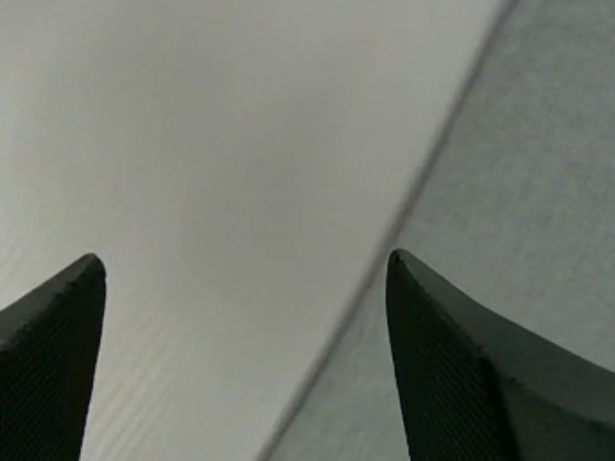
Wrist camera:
Input: So how far away from us is the surface at column 597, row 192 in this picture?
Options: 36.2 cm | 19.3 cm
Output: 36.2 cm
Input: the depth at the surface at column 424, row 327?
Options: 23.0 cm | 12.0 cm
Output: 12.0 cm
Input: What's the extra depth of the surface at column 467, row 237 beyond the surface at column 529, row 406?
Options: 13.0 cm | 25.9 cm
Output: 25.9 cm
Input: Estimate the true distance between the surface at column 529, row 406 and the surface at column 597, row 192.
Options: 31.1 cm | 45.5 cm
Output: 31.1 cm
